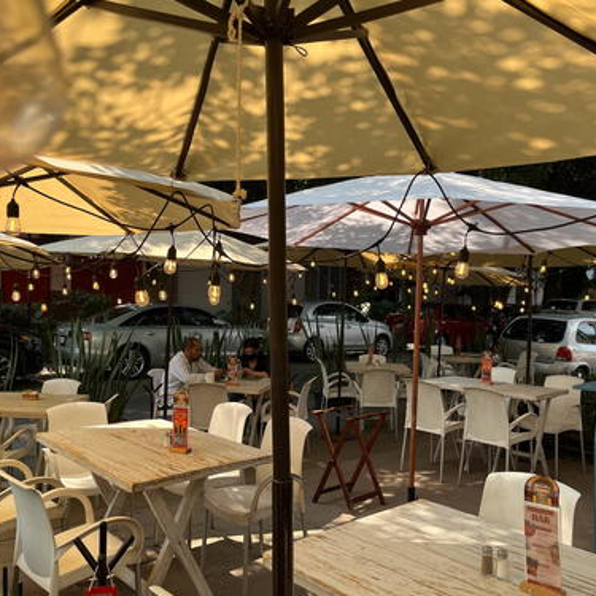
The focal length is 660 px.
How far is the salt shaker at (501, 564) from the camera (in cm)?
254.7
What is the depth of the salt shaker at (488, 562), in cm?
257.2
